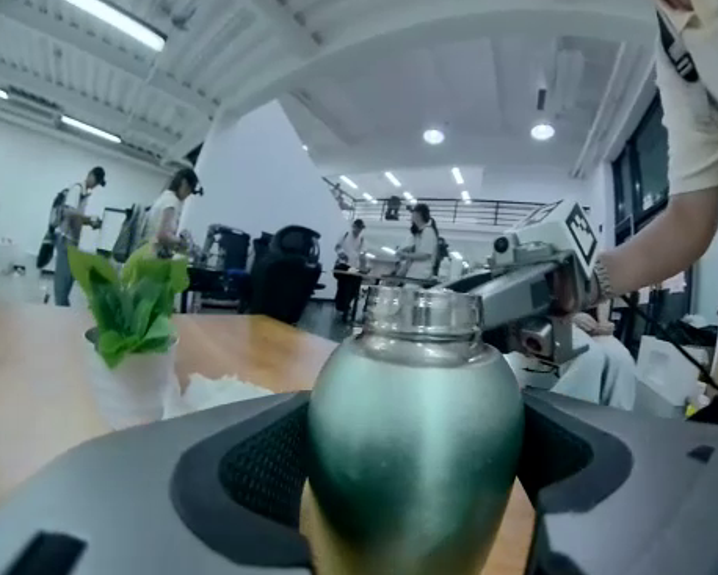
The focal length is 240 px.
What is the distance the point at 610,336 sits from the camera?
71.9 cm

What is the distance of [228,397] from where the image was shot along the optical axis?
28.7 centimetres

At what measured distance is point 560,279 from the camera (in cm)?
15.9

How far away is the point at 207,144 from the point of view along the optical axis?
95.42 inches

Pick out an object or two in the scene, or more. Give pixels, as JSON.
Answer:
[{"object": "travel cup", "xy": [413, 420]}]

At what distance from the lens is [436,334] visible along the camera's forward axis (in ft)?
0.23

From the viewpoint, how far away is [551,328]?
0.16 metres

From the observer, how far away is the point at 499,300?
13.9 centimetres
